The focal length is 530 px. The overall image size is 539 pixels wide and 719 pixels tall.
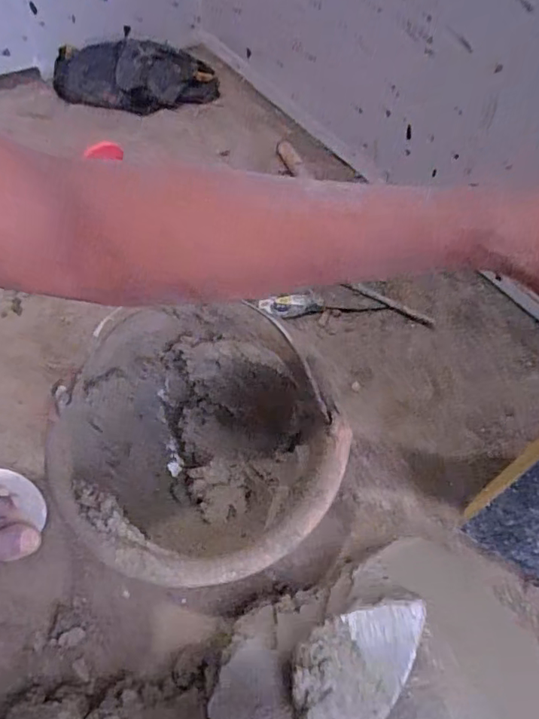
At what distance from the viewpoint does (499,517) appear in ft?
1.574

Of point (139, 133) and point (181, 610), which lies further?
point (139, 133)

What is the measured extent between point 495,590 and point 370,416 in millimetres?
225

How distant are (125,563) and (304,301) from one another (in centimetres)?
42.8

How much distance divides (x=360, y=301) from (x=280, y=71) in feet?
1.820

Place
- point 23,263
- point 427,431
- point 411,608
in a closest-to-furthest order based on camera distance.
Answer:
point 23,263 → point 411,608 → point 427,431

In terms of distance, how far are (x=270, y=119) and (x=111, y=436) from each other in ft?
2.372

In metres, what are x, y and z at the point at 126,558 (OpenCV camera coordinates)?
(-0.104, 0.144, 0.384)

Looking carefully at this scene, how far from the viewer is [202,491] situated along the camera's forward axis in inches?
19.89

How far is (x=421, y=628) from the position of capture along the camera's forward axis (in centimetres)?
48.9

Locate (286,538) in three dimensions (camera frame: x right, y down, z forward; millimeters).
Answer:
(13, 136, 403)

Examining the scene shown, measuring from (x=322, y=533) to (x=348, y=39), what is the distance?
0.775 metres

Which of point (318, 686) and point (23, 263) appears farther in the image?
point (318, 686)

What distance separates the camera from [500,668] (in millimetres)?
484

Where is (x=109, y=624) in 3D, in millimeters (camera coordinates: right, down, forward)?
(-153, 253, 508)

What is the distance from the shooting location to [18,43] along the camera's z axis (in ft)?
2.977

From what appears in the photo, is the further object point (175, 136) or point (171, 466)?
point (175, 136)

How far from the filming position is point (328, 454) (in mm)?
442

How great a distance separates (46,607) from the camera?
0.507 meters

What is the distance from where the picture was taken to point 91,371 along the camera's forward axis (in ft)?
1.538

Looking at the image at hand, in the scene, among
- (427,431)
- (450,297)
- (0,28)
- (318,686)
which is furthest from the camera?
(0,28)

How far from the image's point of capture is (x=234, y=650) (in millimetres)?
465

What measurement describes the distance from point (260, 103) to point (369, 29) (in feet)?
0.757
